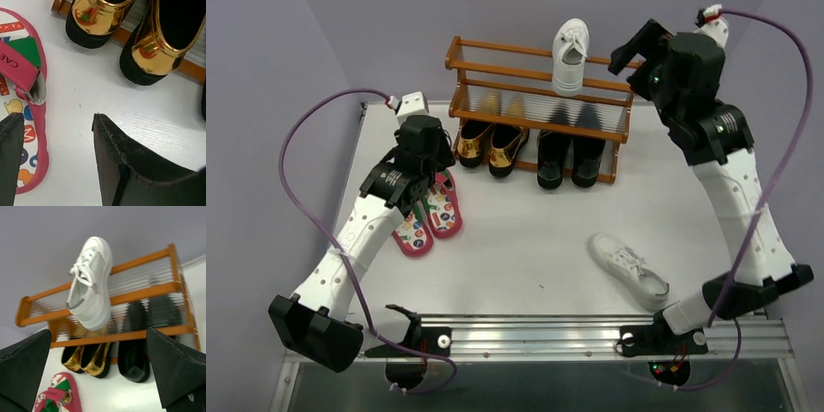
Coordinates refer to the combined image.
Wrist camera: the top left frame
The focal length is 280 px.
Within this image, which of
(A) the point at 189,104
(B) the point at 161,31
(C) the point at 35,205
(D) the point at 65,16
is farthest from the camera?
(A) the point at 189,104

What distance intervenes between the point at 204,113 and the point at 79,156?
197 millimetres

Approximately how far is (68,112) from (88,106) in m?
0.032

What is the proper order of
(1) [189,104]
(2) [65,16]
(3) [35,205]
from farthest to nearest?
1. (1) [189,104]
2. (2) [65,16]
3. (3) [35,205]

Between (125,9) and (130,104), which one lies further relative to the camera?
(130,104)

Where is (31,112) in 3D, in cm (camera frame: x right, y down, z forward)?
(-9.1, 1.2, 35.3)

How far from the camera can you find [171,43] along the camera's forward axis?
33.2 cm

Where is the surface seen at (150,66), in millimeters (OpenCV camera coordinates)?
(60, -47, 371)

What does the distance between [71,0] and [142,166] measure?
1.249 feet

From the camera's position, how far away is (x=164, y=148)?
1.482ft

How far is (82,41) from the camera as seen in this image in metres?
0.391

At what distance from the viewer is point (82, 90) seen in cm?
42.6

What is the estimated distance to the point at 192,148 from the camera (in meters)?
0.465

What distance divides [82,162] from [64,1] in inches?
9.39

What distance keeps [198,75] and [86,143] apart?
0.205m

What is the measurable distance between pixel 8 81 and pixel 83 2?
0.468ft

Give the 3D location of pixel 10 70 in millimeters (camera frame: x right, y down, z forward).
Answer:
(-107, -37, 315)

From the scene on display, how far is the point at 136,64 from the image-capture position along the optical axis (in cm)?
38.5

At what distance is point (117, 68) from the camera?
0.445m

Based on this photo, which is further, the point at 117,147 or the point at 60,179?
the point at 60,179

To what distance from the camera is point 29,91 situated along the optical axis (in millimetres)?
322

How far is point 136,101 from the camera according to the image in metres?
0.448

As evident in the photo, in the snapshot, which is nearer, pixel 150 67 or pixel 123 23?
pixel 150 67
